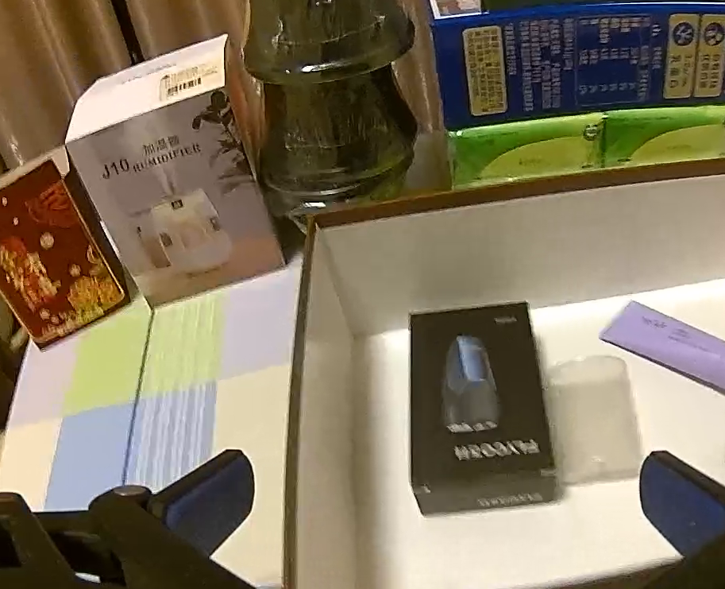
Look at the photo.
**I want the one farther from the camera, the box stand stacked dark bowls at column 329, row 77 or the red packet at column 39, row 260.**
the red packet

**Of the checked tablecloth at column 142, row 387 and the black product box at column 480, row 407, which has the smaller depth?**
the black product box

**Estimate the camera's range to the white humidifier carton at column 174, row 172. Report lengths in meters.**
0.440 m

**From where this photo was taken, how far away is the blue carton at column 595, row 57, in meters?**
0.405 m

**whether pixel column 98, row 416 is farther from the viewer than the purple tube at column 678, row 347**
yes

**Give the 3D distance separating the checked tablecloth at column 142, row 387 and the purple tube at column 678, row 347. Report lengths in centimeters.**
40.5 cm

